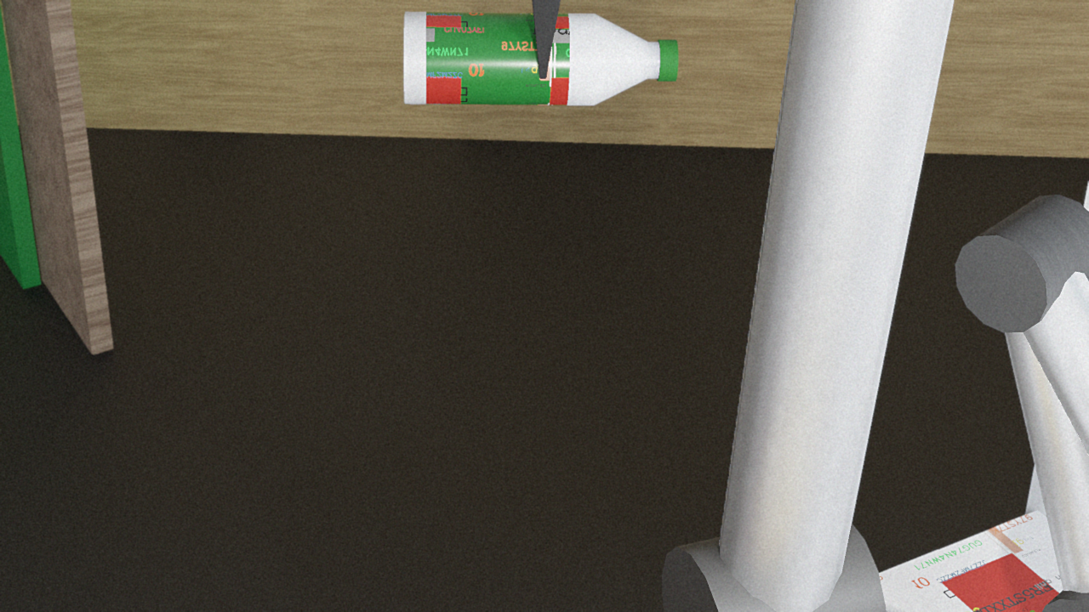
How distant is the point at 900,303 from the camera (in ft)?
11.644

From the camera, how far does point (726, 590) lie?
3.689 feet

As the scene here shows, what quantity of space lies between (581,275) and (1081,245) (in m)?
2.508

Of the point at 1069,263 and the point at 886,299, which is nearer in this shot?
the point at 886,299

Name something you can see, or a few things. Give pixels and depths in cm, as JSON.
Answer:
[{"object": "bottle", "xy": [510, 61], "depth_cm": 136.9}]

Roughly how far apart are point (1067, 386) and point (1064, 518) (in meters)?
0.101

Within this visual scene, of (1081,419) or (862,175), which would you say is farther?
(1081,419)

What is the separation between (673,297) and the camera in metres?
3.556

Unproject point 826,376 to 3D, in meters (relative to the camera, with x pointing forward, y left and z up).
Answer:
(1.019, -0.146, -0.036)

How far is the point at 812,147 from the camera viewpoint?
0.944 m

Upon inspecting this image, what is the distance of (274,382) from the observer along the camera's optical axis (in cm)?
331.2

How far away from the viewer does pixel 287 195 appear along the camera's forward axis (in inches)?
151.26

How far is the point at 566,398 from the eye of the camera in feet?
10.781

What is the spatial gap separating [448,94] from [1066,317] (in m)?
0.483

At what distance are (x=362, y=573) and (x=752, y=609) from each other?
1837mm

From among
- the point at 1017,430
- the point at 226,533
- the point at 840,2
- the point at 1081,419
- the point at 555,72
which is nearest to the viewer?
the point at 840,2

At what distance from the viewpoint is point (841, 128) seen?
3.050 feet

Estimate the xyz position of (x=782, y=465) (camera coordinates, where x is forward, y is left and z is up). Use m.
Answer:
(1.061, -0.128, -0.086)
